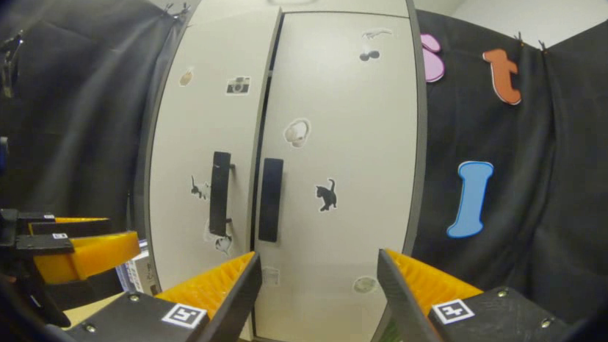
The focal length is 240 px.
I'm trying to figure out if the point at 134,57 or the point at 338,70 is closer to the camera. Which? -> the point at 338,70
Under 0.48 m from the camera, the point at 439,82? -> no
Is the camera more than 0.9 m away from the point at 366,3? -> no
